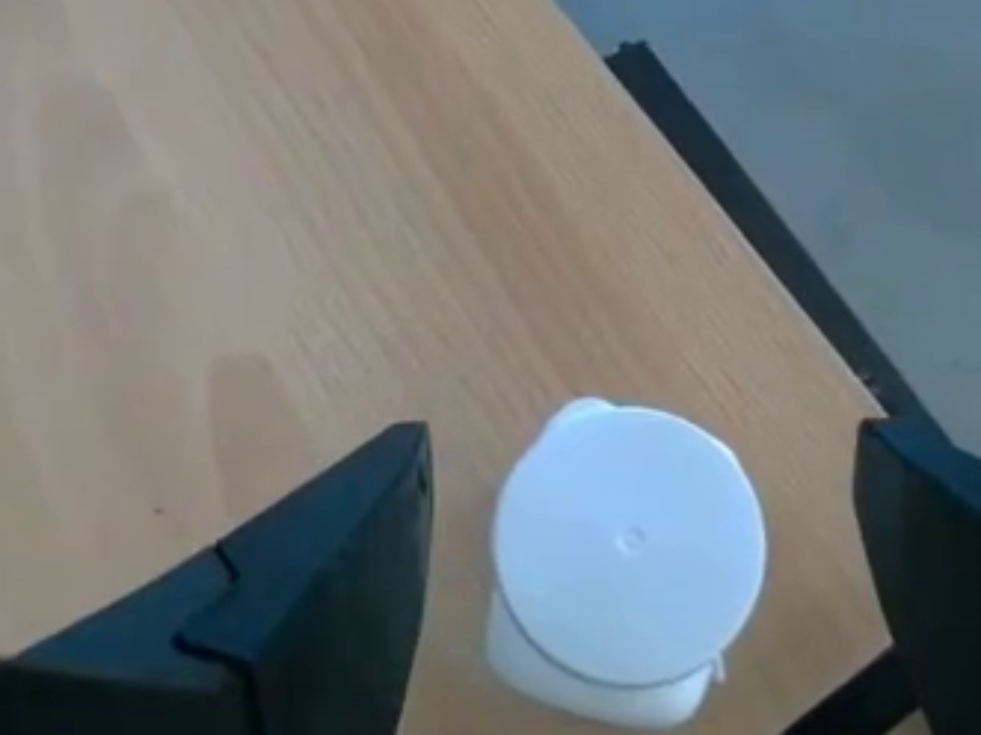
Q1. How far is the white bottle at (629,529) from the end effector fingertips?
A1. It measures 30mm.

